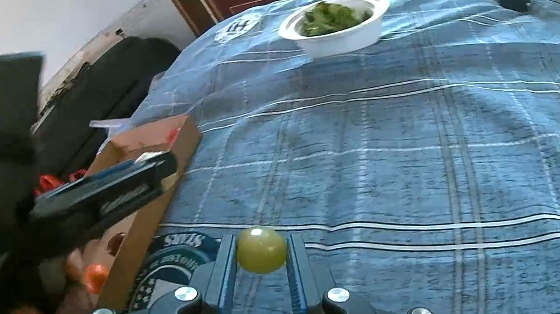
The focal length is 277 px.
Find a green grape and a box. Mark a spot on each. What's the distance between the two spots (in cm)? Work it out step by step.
Green grape: at (261, 249), depth ≈ 11.0 cm
Box: at (182, 149), depth ≈ 31.1 cm
Gap in the image plane ≈ 10.8 cm
Depth gap = 31.1 − 11.0 = 20.1 cm
Distance = √(gap in the image plane² + depth gap²) = √(10.8² + 20.1²) = 22.8 cm
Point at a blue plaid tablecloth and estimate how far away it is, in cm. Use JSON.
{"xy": [442, 170], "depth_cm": 16.6}
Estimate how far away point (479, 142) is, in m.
0.161
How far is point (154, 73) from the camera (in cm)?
119.1
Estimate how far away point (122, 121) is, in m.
0.905
